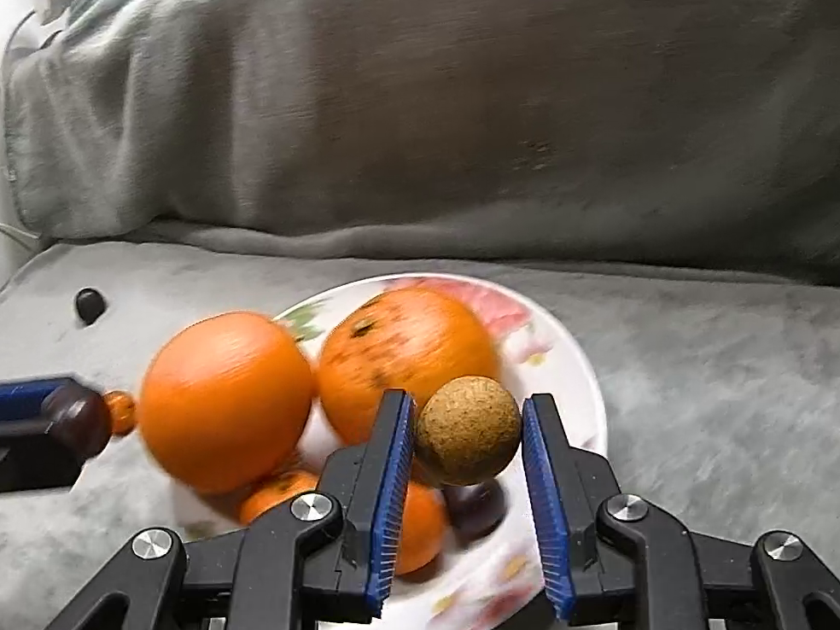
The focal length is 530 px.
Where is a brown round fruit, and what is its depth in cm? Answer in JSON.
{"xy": [469, 422], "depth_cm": 11.5}
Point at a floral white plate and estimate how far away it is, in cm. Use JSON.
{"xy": [483, 580], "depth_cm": 14.8}
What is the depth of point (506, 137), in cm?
25.5
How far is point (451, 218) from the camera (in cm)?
30.6
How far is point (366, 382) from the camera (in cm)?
17.7
